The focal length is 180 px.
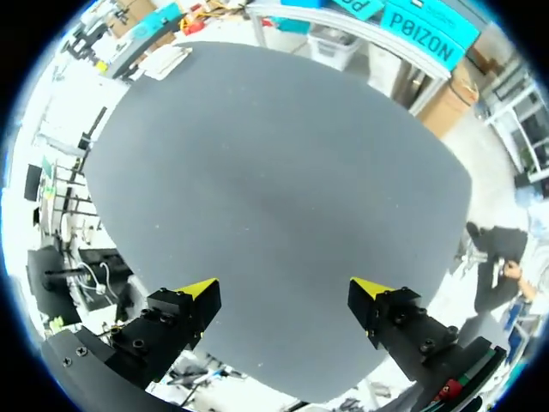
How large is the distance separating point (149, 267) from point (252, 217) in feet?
0.893

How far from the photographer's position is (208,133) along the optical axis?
0.331 m

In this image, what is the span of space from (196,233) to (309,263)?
211 millimetres

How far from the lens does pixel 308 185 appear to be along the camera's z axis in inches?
11.97

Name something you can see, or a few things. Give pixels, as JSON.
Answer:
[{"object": "bag", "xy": [167, 63]}]

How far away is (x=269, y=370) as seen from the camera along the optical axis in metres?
0.269

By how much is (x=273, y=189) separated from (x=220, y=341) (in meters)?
0.319

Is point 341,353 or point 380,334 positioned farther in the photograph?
point 341,353

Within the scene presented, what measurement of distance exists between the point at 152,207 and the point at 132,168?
15.2 centimetres

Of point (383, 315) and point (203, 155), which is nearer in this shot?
point (383, 315)

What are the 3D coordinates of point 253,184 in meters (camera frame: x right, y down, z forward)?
(-0.054, -0.051, 0.311)

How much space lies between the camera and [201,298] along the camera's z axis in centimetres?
8.6

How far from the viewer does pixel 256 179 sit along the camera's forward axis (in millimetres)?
312

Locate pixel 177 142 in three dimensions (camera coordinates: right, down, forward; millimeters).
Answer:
(-242, -162, 338)

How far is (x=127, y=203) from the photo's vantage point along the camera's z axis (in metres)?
0.336

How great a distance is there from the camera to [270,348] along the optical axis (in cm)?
27.6

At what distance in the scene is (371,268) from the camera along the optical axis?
28.1 centimetres

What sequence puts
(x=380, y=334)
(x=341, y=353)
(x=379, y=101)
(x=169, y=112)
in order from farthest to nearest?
1. (x=169, y=112)
2. (x=379, y=101)
3. (x=341, y=353)
4. (x=380, y=334)
